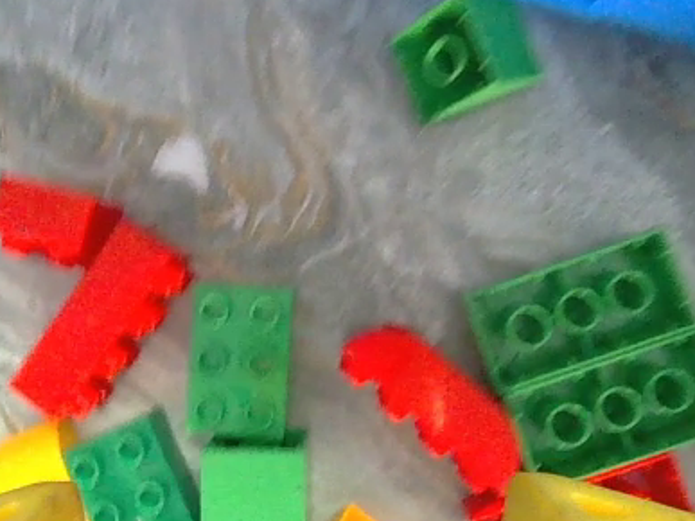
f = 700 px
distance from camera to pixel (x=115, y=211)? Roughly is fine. ~0.23 m.
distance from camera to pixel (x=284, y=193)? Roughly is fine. ~0.24 m.
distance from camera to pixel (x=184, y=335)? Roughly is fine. ~0.24 m.
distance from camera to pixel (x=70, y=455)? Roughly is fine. ~0.22 m.
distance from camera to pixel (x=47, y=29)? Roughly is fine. ~0.24 m.
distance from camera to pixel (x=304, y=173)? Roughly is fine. ~0.24 m.
